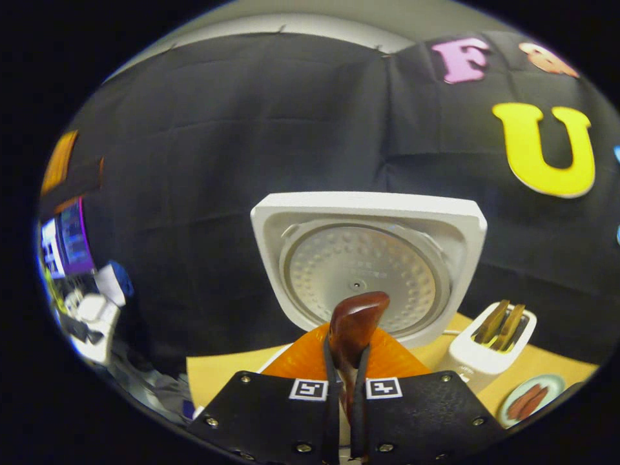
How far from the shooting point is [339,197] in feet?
0.638

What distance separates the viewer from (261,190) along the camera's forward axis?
948 millimetres

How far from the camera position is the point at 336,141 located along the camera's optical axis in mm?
754

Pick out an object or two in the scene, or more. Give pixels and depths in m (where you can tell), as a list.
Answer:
- small plate [552,384]
- cooker lid [369,265]: 0.203 m
- wooden spoon [352,326]: 0.088 m

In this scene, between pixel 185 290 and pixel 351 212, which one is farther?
pixel 185 290

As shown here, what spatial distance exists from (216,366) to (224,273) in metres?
0.625

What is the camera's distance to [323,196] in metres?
0.207

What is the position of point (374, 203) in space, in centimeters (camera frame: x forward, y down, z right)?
(17.2, -2.9, 5.6)

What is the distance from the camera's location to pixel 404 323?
0.682 ft

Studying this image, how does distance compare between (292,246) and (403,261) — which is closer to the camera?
(403,261)

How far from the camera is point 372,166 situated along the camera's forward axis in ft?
2.278

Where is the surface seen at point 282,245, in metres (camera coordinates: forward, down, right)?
(0.239, 0.016, -0.032)

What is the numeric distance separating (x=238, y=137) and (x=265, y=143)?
0.137m

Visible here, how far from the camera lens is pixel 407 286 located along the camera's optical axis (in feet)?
0.628

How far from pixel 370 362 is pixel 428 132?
0.700 metres

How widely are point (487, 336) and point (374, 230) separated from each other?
293 millimetres

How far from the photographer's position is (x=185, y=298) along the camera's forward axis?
874 mm

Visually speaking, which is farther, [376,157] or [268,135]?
[268,135]
